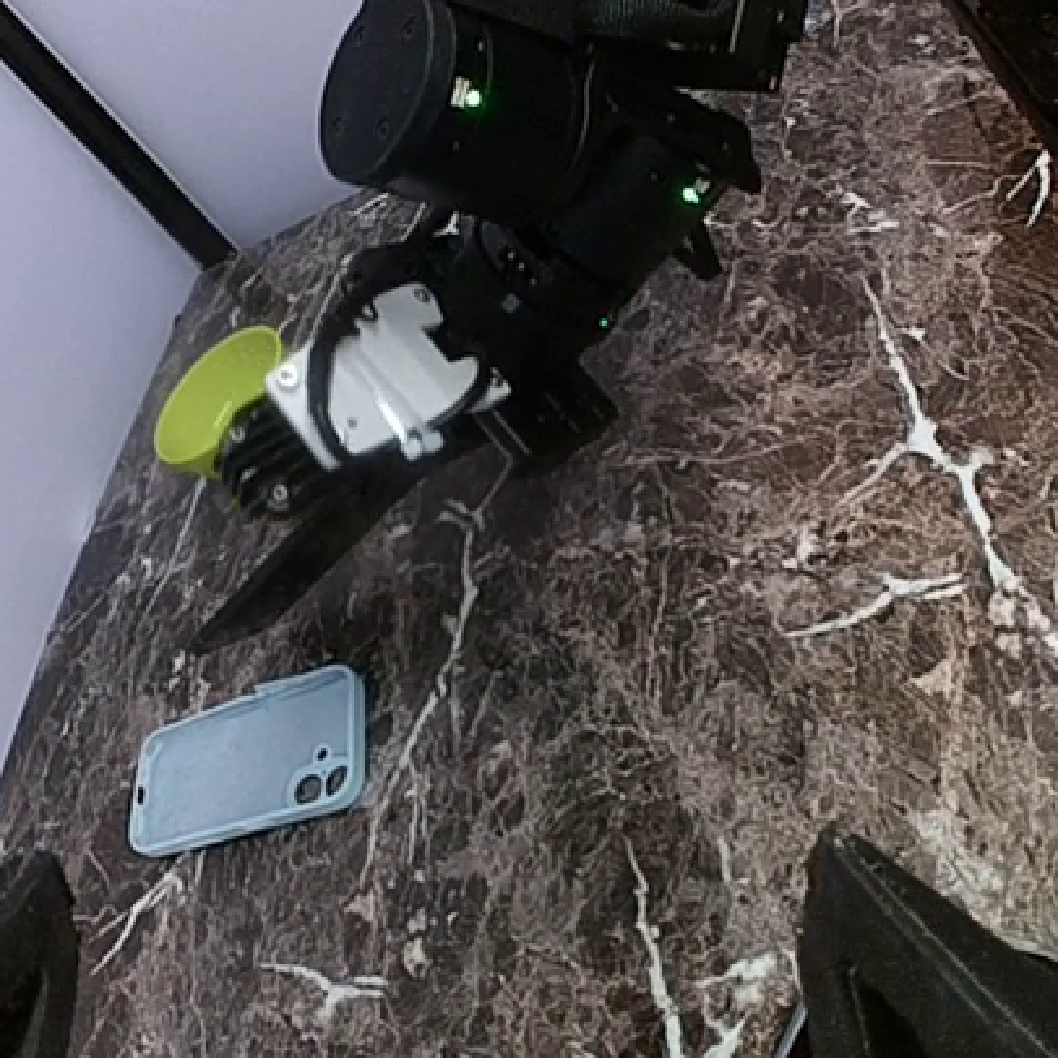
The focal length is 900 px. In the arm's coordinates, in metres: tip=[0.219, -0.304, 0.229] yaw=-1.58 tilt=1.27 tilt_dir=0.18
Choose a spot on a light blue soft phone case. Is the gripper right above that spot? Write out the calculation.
Light blue soft phone case: pixel (269, 759)
Spot straight below the gripper: (811, 1024)
Offset right in the image ≈ -0.231 m
Offset up in the image ≈ 0.160 m
Image right, in the arm's axes = (cos(yaw), sin(yaw)) = (cos(-1.58), sin(-1.58)) = (-0.009, -1.000)
Image up, in the arm's axes = (-sin(yaw), cos(yaw)) = (1.000, -0.009)
Move = offset right × image right + offset up × image up = -0.231 × (-0.009, -1.000) + 0.160 × (1.000, -0.009) = (0.162, 0.230) m
New position = tip + move = (0.219, -0.304) + (0.162, 0.230) = (0.381, -0.074) m
Distance to move = √(0.162² + 0.230²) = 0.281 m
Lined up (within 0.02 m)? 0.281 ≥ 0.02, so no
